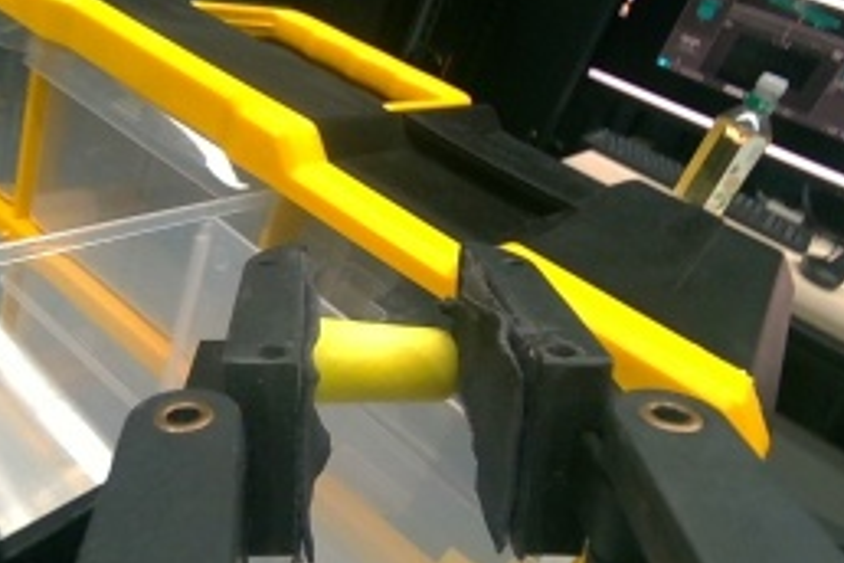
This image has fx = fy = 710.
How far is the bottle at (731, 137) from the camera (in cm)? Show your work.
Actual size ≈ 9.1 cm
Endpoints: (711, 125), (761, 156)
Size in pixels = √((761 − 711)² + (156 − 125)²) = 59 px
Distance = focal length × actual size / size in pixels = 710 × 9.1 / 59 = 109.5 cm
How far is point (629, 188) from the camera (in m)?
0.26
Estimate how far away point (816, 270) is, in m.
1.12
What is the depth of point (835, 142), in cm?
128.3
